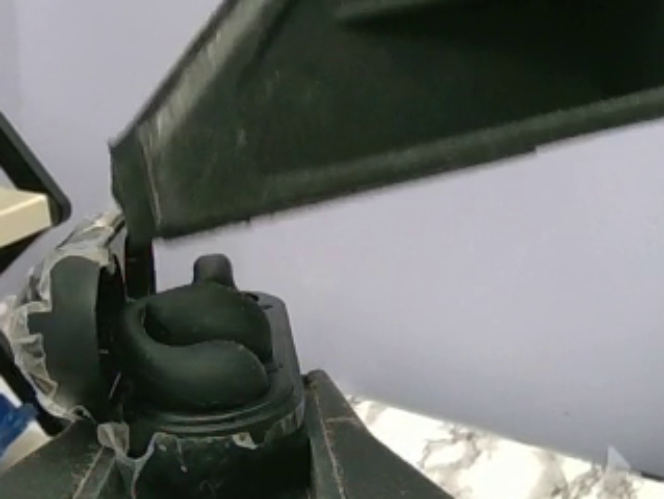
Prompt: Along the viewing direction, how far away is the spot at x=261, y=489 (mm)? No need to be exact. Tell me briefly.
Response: Somewhere near 89 mm.

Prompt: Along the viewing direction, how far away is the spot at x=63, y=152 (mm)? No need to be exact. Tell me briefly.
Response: 887 mm.

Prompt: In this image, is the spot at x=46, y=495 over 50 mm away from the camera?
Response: Yes.

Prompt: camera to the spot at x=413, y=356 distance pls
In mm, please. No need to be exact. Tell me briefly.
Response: Depth: 805 mm.

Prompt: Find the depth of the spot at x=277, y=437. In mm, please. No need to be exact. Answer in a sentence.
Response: It's roughly 107 mm from the lens.

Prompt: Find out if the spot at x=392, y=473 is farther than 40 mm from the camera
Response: Yes.

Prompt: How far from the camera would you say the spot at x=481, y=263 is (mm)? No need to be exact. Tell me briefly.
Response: Approximately 749 mm.

